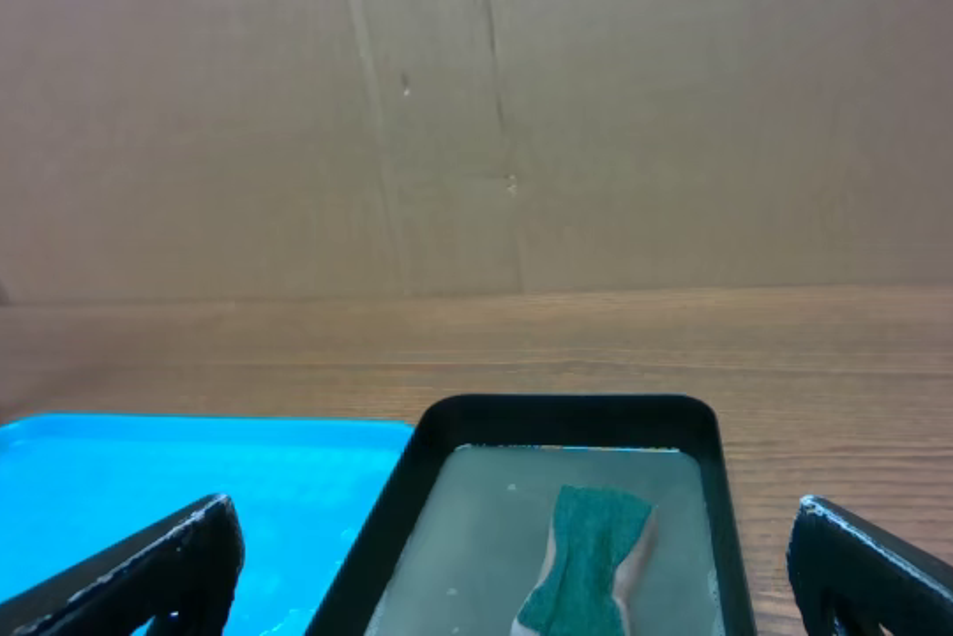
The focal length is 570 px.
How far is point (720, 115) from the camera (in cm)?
53.5
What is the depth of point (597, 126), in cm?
56.4
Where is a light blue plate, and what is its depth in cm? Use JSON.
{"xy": [67, 479], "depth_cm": 43.4}
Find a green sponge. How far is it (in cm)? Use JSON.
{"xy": [600, 532], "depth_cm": 29.2}
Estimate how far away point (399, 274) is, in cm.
68.6
